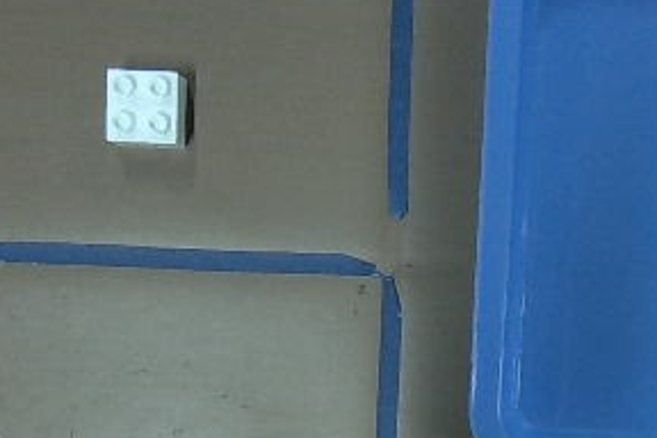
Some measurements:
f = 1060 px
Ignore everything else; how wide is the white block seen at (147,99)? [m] 0.036
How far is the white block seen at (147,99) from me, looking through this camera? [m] 0.476
